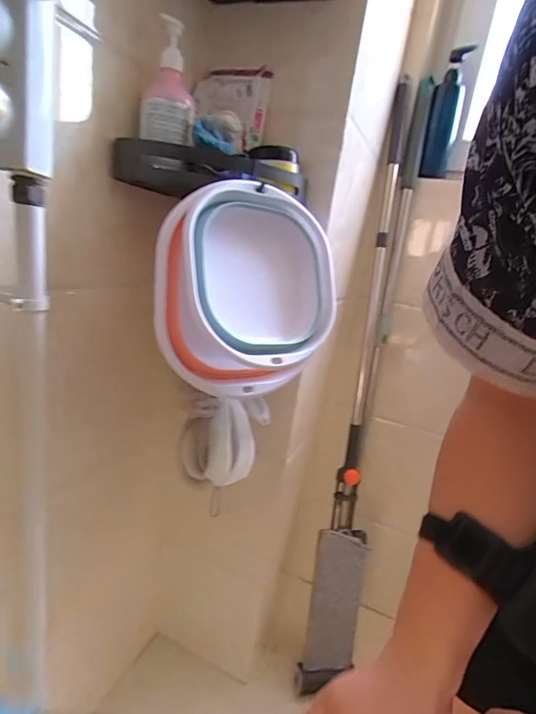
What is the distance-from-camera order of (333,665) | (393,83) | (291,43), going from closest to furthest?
(291,43) → (393,83) → (333,665)

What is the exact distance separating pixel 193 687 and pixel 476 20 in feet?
5.27

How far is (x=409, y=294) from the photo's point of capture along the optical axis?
96.0cm

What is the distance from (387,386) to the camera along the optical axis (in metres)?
1.02

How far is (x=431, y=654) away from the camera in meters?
0.27

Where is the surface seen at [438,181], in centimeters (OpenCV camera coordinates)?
(37.8, -38.9, 90.1)

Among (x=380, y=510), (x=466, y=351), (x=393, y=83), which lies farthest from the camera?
(x=380, y=510)

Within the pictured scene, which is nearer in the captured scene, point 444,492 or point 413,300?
point 444,492

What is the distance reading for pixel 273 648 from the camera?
3.300 ft

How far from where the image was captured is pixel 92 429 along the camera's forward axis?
2.214 ft

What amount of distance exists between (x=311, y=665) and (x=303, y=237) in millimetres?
926

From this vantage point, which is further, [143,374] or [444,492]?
[143,374]

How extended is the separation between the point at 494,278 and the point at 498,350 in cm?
4.9

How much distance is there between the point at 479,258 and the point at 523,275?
0.123 feet

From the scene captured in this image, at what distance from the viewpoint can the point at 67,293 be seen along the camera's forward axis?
54.4 centimetres

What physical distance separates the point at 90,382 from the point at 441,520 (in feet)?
1.77

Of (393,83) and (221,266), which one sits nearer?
(221,266)

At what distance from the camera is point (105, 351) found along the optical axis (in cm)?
64.4

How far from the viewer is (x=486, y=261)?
0.885ft

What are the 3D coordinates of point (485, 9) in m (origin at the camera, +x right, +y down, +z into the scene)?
(0.474, -0.758, 0.885)

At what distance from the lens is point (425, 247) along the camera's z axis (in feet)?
3.04

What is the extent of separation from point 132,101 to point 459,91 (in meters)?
0.69

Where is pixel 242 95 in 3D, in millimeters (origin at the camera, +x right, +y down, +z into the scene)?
(-39, -409, 634)
